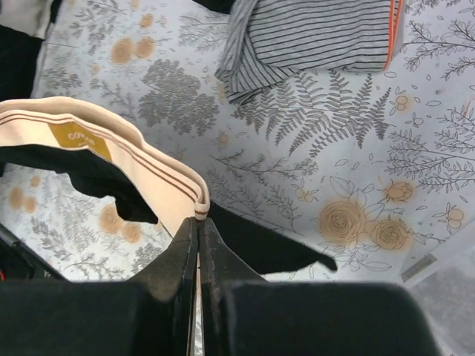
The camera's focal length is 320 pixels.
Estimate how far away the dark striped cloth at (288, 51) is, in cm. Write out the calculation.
Real size: about 15.4 cm
Edges: (224, 51), (388, 51)
Size in the image = 388 - 224 = 164 px
Depth = focal length * real size / size in the image = 320 * 15.4 / 164 = 30.0 cm
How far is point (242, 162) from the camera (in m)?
0.357
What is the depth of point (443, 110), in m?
0.275
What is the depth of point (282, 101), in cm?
34.2
